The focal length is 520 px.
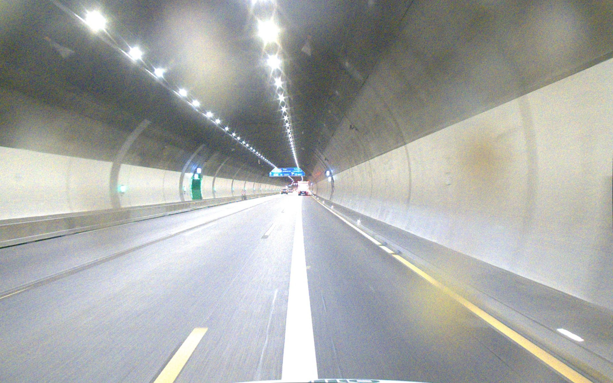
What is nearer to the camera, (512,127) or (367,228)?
(512,127)

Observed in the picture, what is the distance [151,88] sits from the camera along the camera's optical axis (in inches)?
1183

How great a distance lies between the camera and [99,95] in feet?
86.6

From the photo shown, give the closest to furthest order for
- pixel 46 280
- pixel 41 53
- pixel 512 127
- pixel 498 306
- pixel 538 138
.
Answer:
pixel 498 306 → pixel 46 280 → pixel 538 138 → pixel 512 127 → pixel 41 53

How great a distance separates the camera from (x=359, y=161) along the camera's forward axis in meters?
33.4

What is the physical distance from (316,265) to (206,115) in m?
35.0

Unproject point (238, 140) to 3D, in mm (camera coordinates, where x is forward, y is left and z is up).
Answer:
(64704, 9172, 5691)

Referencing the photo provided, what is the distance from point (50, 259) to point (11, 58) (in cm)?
1119

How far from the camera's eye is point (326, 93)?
1049 inches

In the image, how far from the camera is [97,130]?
97.3ft

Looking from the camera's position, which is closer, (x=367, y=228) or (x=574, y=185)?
(x=574, y=185)

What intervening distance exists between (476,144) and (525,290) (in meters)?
4.90

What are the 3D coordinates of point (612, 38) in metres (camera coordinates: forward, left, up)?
(6.34, -3.69, 1.76)

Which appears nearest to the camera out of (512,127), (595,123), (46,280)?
(595,123)

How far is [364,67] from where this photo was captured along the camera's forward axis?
17.8 m

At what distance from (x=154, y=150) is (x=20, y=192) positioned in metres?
18.4

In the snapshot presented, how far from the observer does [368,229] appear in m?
19.1

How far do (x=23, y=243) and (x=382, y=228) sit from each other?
1189cm

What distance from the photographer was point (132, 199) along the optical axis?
127ft

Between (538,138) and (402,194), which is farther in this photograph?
(402,194)

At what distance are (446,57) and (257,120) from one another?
41.8 meters

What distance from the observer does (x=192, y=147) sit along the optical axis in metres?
51.8

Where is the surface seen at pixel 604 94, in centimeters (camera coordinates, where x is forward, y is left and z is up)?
(679, -386, 117)
